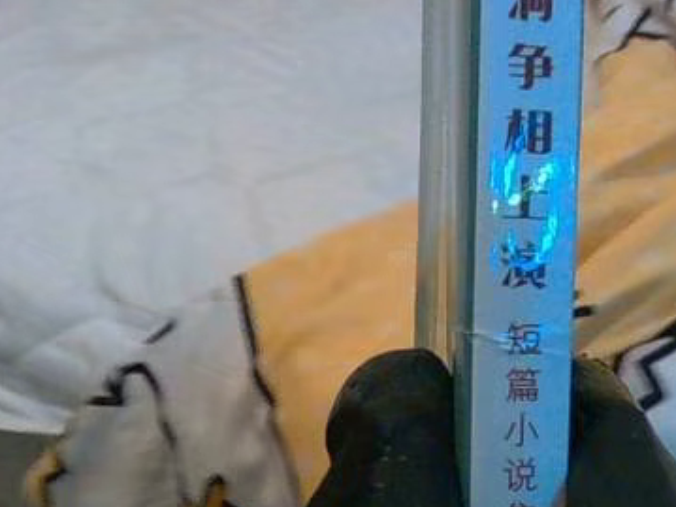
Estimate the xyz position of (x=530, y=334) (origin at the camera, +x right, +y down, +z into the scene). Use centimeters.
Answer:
(1.7, 0.7, 6.7)

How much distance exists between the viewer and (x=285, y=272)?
0.424m

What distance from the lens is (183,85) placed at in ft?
2.200

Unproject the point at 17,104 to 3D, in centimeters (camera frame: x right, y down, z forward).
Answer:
(-26.5, -12.2, 69.1)

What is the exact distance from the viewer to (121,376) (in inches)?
17.50

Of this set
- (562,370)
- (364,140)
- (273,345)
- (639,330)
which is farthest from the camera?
(364,140)

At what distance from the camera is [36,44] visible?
0.793 metres

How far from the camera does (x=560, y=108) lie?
7.0cm

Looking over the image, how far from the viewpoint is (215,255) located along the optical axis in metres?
0.482

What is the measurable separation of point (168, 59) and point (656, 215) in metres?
0.496

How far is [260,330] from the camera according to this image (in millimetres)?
406

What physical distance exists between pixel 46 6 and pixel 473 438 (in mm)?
907

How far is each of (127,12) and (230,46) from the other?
0.166 meters

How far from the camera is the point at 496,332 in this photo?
0.067m

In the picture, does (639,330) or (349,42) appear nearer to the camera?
(639,330)

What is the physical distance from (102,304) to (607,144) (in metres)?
0.311

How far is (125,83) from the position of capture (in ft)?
2.264

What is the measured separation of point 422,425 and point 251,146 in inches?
20.16

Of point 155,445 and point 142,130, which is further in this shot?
point 142,130

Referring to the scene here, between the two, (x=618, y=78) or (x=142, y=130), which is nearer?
(x=618, y=78)

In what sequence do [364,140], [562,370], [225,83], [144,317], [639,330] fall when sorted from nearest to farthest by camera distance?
[562,370] → [639,330] → [144,317] → [364,140] → [225,83]

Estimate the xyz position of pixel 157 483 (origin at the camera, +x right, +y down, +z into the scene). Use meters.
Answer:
(-0.099, 0.128, 0.425)

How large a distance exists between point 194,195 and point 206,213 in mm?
25
